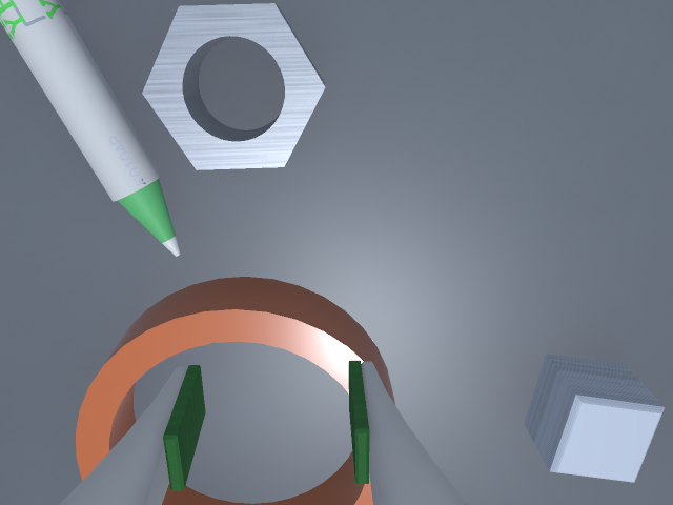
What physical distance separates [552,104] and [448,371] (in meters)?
0.088

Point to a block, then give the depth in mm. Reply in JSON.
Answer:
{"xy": [592, 419], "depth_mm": 173}

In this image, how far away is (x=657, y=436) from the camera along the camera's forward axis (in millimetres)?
207

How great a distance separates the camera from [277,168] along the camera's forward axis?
6.84 inches

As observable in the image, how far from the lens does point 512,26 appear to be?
16.3cm

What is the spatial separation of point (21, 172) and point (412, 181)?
112mm

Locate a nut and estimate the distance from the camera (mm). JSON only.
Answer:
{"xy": [188, 105], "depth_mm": 150}

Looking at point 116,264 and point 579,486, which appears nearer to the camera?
point 116,264

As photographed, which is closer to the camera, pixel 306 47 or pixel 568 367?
pixel 306 47

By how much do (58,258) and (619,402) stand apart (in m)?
0.169

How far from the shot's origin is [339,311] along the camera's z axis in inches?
7.27

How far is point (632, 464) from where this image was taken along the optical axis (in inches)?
7.02

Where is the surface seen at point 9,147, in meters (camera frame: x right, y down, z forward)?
(-0.092, -0.029, 0.170)

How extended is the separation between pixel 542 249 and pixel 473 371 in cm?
4.6

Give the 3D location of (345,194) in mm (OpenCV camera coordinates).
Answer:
(3, -17, 177)

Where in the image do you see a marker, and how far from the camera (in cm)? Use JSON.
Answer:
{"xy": [89, 110], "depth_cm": 15.3}

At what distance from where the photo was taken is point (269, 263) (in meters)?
0.183

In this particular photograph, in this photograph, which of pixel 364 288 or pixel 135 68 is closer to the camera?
pixel 135 68

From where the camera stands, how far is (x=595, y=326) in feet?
0.633

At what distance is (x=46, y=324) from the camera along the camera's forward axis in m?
0.188
